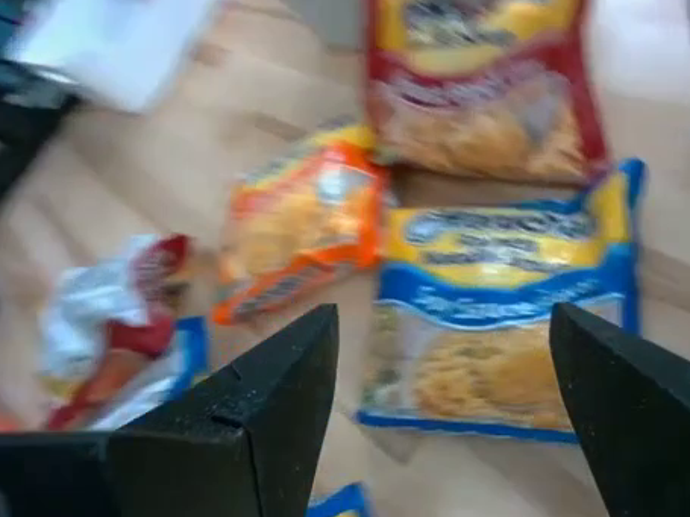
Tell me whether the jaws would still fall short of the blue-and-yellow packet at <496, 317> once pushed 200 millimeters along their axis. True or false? False.
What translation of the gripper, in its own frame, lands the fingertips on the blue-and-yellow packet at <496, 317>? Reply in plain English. Move the gripper 23 millimeters to the right, 37 millimeters down and 76 millimeters forward.
